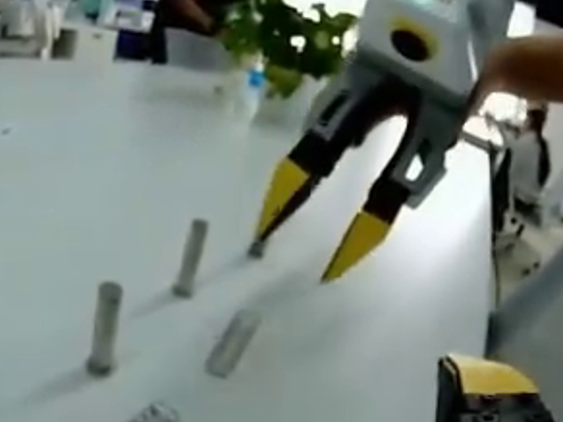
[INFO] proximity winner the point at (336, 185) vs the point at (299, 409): The point at (299, 409).
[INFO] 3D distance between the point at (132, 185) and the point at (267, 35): 607 mm.
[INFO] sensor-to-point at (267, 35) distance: 878 mm.
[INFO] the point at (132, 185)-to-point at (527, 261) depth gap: 2421 mm.
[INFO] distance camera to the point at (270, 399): 222 mm.
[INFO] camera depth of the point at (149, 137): 589 mm.
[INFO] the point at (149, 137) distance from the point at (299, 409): 483 mm.
